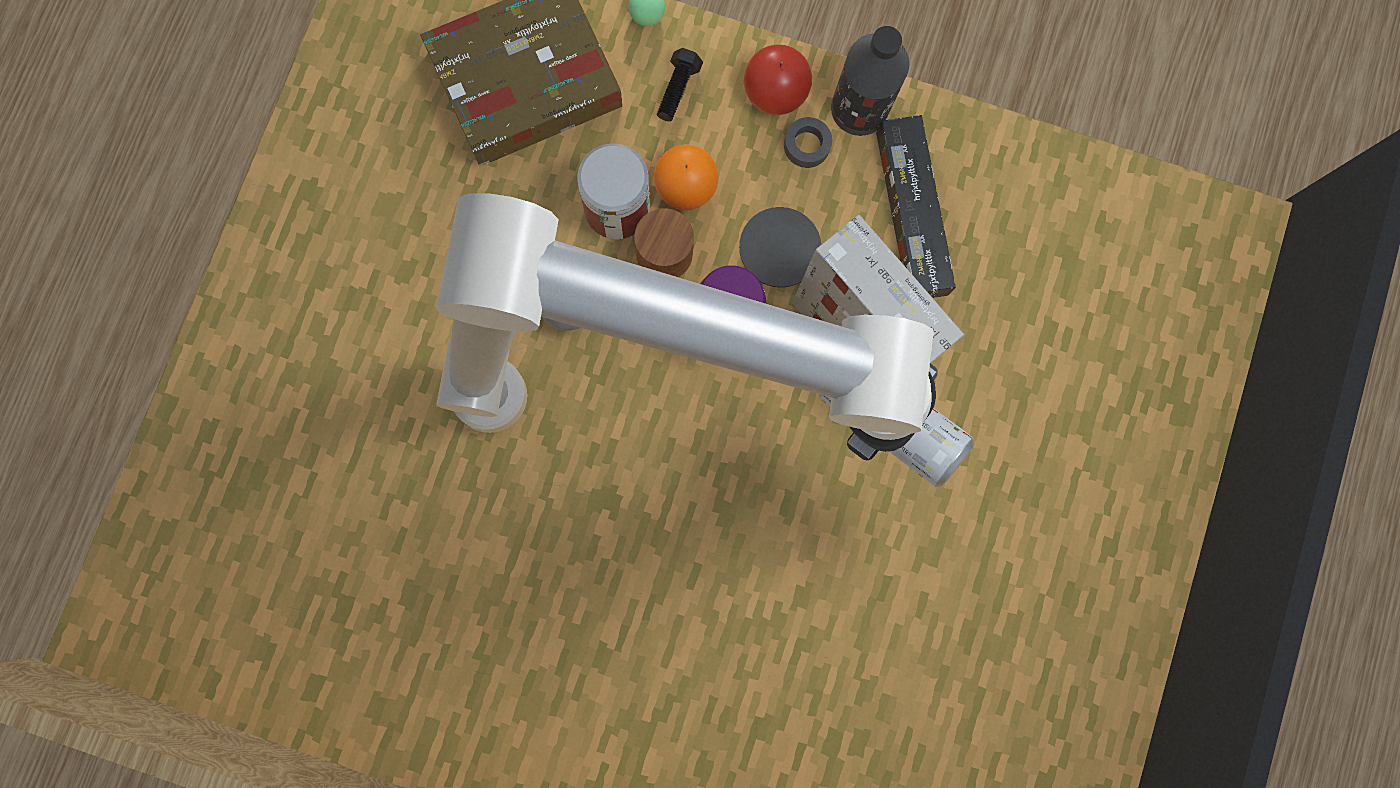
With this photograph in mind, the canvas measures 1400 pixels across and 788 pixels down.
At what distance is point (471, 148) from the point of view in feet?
4.272

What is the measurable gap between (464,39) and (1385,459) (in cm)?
165.9

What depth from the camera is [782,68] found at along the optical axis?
1.301m

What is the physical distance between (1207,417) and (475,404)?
0.803 metres

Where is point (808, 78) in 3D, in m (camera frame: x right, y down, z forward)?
(0.120, -0.350, 1.317)

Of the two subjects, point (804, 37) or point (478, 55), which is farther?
point (804, 37)

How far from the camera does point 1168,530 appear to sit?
1.304 m

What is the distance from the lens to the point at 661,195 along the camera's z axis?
1.309 meters

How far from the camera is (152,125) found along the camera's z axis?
204.5 centimetres

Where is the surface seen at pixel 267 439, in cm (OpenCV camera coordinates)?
(-47.1, 5.0, 129.3)

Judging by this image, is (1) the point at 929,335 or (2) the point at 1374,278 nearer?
(1) the point at 929,335

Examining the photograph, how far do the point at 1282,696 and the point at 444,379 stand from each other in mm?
832

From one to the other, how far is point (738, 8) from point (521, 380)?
1097 millimetres

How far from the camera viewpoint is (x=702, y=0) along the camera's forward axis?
2108 millimetres

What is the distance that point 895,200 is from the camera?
1.323 meters

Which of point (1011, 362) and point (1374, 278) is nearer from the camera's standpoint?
point (1374, 278)

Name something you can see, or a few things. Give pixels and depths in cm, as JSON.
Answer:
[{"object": "box", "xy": [915, 203], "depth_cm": 131.5}, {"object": "can", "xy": [614, 190], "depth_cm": 123.4}]

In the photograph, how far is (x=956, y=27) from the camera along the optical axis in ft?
6.934
